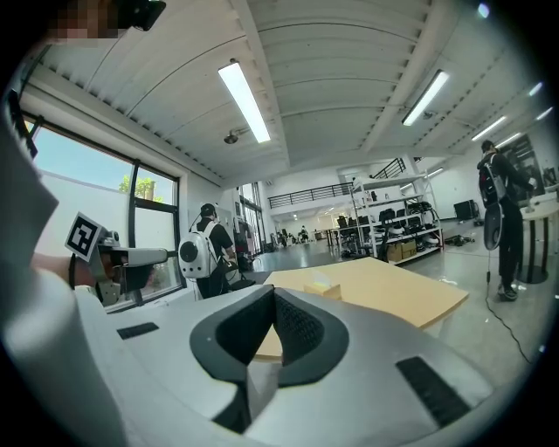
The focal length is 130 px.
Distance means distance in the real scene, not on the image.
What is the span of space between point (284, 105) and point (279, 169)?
1.518 metres

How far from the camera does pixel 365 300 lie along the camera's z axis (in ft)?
1.567

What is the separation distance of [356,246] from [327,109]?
2677 mm

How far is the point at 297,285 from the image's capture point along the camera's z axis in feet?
2.830

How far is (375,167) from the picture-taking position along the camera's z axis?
5.019 m

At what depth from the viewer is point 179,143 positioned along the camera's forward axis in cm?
167.3

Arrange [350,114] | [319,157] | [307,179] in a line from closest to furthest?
[350,114], [319,157], [307,179]

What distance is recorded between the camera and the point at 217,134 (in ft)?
5.756

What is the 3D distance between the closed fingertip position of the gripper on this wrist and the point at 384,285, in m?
0.786

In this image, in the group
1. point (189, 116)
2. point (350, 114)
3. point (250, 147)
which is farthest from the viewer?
point (250, 147)

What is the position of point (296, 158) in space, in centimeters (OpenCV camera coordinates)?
(44.3, -150.6, 288.6)

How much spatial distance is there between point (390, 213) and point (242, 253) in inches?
218.99

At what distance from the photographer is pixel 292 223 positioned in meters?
5.515

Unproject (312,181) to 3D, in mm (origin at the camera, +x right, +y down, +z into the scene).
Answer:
(1352, -1625, 4919)

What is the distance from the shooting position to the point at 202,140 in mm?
1766

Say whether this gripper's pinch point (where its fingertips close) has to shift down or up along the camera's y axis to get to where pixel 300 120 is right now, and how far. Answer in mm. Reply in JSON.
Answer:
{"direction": "up", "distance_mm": 1673}

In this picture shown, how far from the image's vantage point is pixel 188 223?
6.742 feet

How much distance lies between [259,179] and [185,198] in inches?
67.03

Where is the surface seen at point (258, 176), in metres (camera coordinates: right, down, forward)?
(-0.442, -1.095, 3.021)

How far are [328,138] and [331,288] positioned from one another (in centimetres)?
273.2

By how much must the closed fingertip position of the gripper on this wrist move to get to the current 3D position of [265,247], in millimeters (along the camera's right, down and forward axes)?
(-423, 865, 4706)

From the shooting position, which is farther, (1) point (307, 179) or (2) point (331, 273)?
(1) point (307, 179)

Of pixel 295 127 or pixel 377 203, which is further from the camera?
pixel 377 203

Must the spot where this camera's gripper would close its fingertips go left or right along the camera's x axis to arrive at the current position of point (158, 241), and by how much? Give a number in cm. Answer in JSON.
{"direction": "left", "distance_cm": 192.6}

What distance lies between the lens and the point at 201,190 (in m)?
2.508

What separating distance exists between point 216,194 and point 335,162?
9.747ft

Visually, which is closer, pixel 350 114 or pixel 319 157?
pixel 350 114
